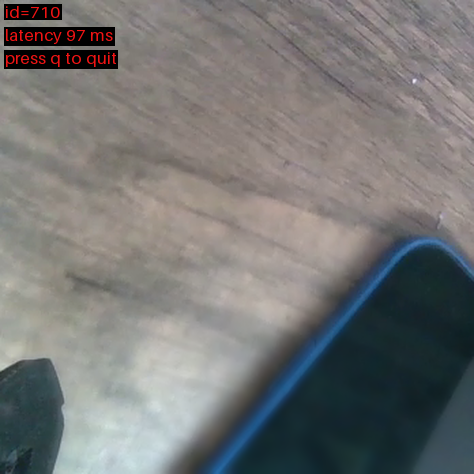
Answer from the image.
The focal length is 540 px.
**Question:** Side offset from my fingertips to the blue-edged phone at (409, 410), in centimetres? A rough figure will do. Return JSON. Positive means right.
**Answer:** {"right_cm": 3}

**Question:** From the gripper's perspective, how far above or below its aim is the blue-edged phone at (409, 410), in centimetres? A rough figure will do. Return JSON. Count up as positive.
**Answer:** {"up_cm": -4}

